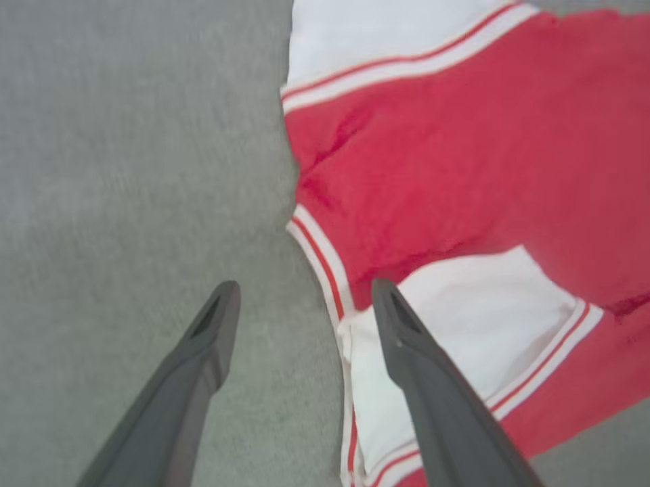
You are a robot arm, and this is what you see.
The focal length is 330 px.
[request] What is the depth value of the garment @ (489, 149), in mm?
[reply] 219 millimeters
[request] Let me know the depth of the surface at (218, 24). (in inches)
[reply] 8.7 inches
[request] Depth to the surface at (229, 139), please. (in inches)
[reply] 8.1 inches
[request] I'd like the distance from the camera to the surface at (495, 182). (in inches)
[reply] 8.5 inches
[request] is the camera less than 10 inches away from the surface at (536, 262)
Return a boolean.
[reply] True
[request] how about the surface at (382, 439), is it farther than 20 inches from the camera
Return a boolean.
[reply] False
